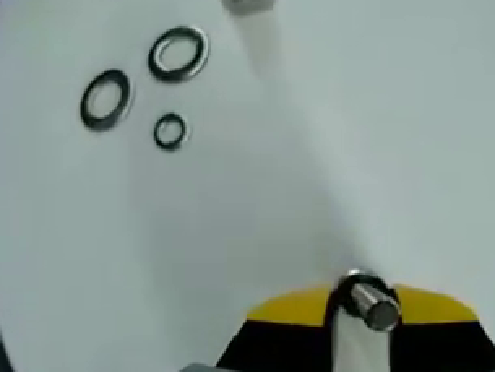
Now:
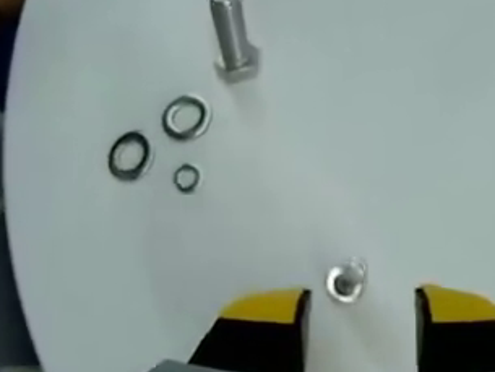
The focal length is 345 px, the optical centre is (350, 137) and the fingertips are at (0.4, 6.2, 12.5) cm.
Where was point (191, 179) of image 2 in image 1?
[176, 132]
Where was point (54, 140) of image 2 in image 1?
[29, 79]
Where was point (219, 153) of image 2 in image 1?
[214, 99]
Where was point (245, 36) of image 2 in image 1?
out of view
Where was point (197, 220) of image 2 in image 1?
[179, 182]
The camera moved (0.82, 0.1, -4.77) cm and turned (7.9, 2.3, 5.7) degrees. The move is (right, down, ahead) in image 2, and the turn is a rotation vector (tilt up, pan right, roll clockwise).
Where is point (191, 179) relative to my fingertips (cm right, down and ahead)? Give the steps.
In image 1: (176, 132)
Lens distortion: large, but it has little effect on this depth
Corrected for the turn = (176, 132) rotated by (-7.9, -2.3, -5.7) degrees = (159, 199)
Parallax in x = 159 − 191 = -32 px
Pixels from centre = 159 − 350 = -191 px
Depth = (focal length × move right − pixels from centre × move ahead) / parallax = (345 × 0.82 − (-191) × (-4.77)) / (-32) = (282.9 − 911.07) / (-32) = -628.17 / (-32) = 19.6 cm
Right of the camera ≈ -9.8 cm
Down from the camera ≈ 2.6 cm
From the fingertips = (right, down, depth) − fingertips = (-9.8, 2.6, 19.6) − (0.4, 6.2, 12.5) = (-10.2, -3.6, 7.1) cm
Between the fingers? no
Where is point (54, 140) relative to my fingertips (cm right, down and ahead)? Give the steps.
In image 1: (29, 79)
Lens distortion: too large to triangulate
Estimated depth ≈ 19.5 cm
Right of the camera ≈ -23.1 cm
Down from the camera ≈ 0.2 cm
From the fingertips = (right, down, depth) − fingertips = (-23.1, 0.2, 19.5) − (0.4, 6.2, 12.5) = (-23.5, -6.0, 7.0) cm
Between the fingers? no
